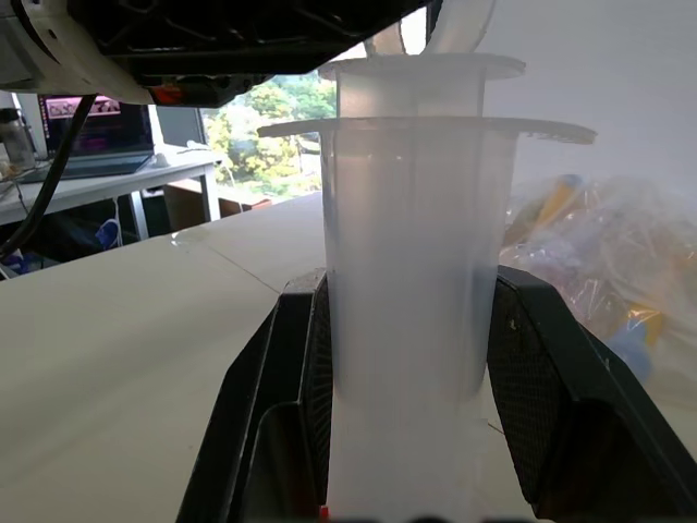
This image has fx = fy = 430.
Query: How far does the point at (427, 114) lie from the point of view of this shot? Use cm. Roughly is fine. Leave out the unit.
Result: 7
Query: Estimate the camera's range to the point at (488, 155). Use cm. Roughly is fine. Leave out the unit.
Result: 7
Query: Which is at less depth: the point at (235, 363) or the point at (45, 459)?
Result: point at (235, 363)
Query: I'd like the distance from the camera to the point at (451, 147). Use cm. Roughly is fine. Leave out the unit.
Result: 7
Query: Give me the depth of the point at (454, 230). Use cm. Roughly is fine. Leave out the unit.
Result: 7
Query: Let me check the distance from the point at (488, 155) to the point at (45, 459). Use cm. Roughly is fine. Leave out the unit.
Result: 33
Query: What's the depth to the point at (371, 194)? Use cm. Roughly is fine. Leave out the unit.
Result: 7
